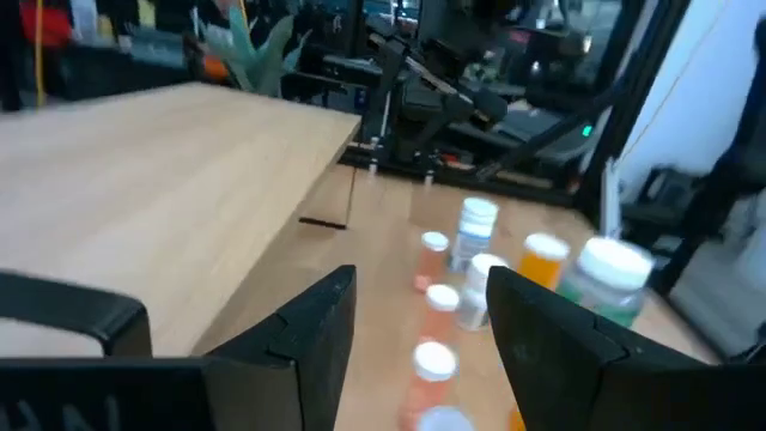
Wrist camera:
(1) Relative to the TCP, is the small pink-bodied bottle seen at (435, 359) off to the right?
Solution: Yes
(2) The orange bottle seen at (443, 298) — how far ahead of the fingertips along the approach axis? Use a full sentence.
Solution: The gripper's remaining advance to be level with the orange bottle seen at (443, 298) is 6.9 inches.
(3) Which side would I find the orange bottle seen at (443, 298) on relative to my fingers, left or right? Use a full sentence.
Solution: Relative to the end effector, the orange bottle seen at (443, 298) falls on the right.
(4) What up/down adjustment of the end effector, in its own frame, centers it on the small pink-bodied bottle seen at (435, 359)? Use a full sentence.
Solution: The gripper's vertical error to the small pink-bodied bottle seen at (435, 359), expressed in its own frame, is 4.5 inches down.
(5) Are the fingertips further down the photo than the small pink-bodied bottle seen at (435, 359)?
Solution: No.
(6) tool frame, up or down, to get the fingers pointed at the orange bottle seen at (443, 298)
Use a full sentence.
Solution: To aim directly at the orange bottle seen at (443, 298), the end effector must shift, in its own frame, down.
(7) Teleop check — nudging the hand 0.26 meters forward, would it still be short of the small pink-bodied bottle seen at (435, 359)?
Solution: No
